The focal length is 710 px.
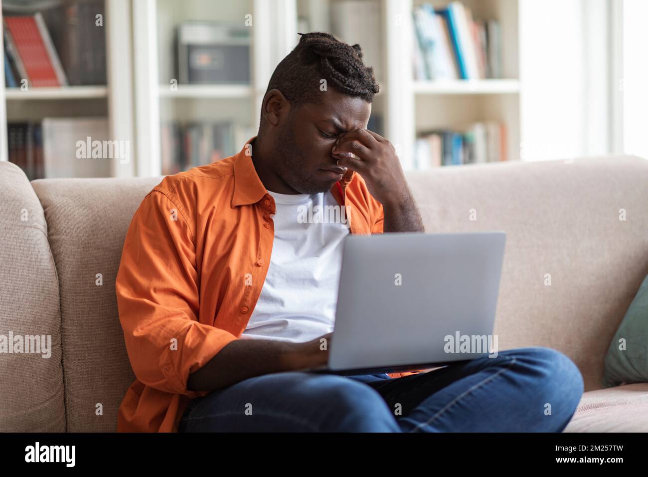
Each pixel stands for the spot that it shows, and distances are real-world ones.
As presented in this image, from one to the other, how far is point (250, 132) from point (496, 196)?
3.84 ft

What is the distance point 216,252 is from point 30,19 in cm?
160

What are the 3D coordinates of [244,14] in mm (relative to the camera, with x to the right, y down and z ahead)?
(-283, -802, 2531)

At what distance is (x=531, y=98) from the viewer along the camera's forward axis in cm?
274

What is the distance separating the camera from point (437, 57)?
2.68 m

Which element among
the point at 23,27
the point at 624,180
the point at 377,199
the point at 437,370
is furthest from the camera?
the point at 23,27

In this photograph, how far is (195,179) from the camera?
4.33 feet

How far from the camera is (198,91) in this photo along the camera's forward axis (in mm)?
2545

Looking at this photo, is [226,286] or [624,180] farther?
[624,180]

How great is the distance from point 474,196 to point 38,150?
1.59 metres

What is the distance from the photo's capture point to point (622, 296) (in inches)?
65.2

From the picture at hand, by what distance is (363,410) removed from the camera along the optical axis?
93 cm

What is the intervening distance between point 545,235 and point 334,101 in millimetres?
649

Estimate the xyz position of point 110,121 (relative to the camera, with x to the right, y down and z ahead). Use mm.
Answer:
(-739, -404, 2453)

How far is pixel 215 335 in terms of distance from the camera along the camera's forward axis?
1.10 m

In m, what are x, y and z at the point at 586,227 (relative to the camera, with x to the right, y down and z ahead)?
(0.62, -0.03, 1.67)

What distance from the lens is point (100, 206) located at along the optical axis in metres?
1.42

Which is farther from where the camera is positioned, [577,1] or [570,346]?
[577,1]

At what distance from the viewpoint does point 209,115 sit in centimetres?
259

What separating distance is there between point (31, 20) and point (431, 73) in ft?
4.72

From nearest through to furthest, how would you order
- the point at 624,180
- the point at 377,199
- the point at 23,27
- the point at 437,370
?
the point at 437,370
the point at 377,199
the point at 624,180
the point at 23,27

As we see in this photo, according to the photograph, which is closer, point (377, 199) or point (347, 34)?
point (377, 199)

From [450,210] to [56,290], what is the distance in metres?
0.87
